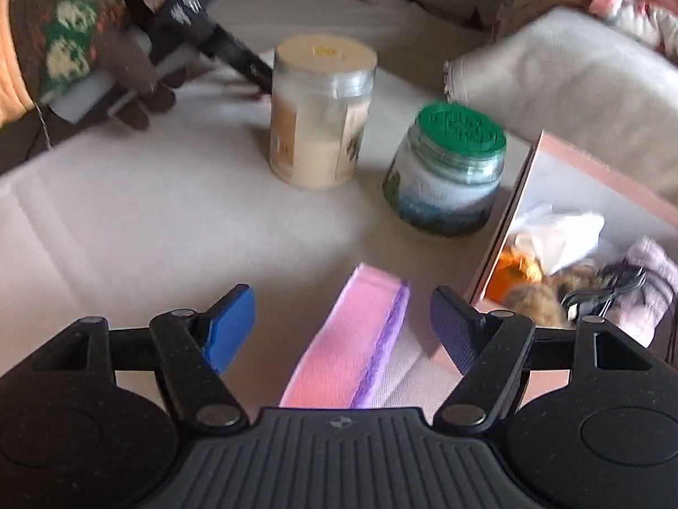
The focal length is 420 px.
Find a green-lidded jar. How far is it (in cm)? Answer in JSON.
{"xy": [445, 173], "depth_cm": 25.7}
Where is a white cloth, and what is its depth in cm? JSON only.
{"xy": [126, 226], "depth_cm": 26.5}
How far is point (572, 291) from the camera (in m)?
0.230
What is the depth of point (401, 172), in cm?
27.9
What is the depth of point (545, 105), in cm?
37.5
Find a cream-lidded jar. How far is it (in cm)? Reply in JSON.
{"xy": [324, 75], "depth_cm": 25.7}
